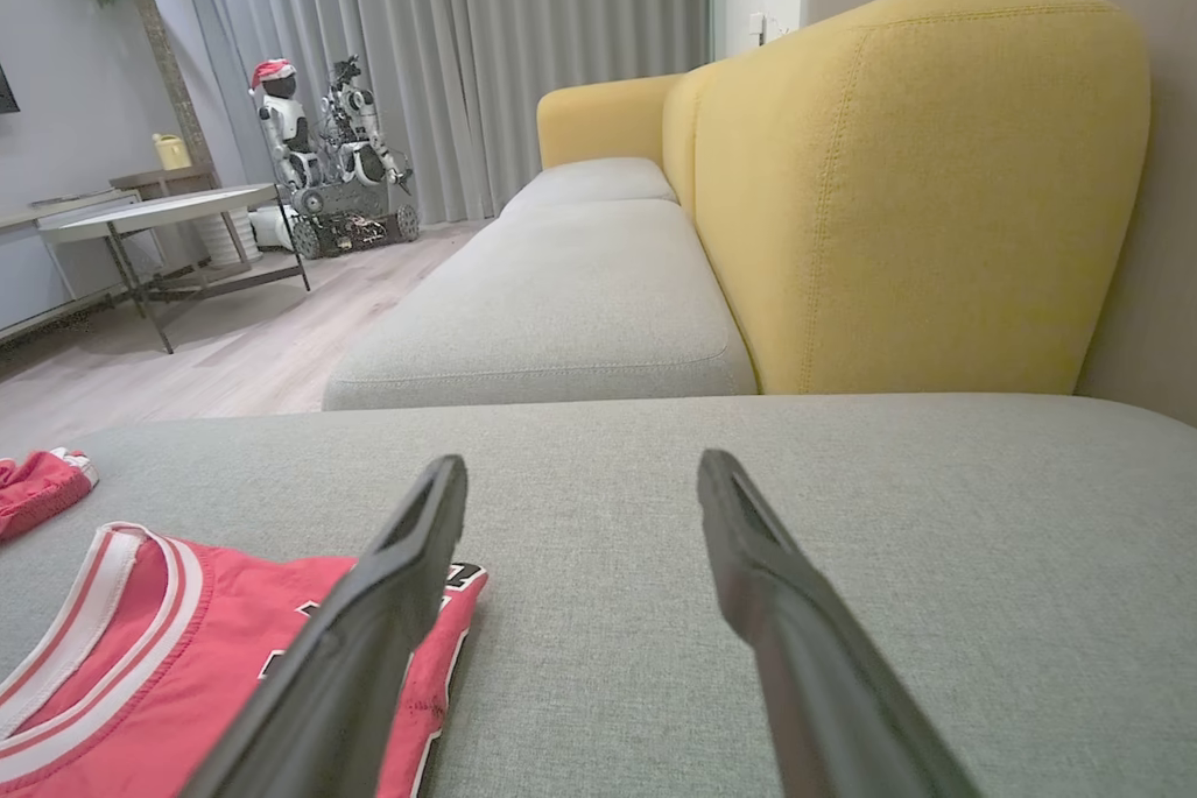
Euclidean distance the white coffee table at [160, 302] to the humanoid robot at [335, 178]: 123 cm
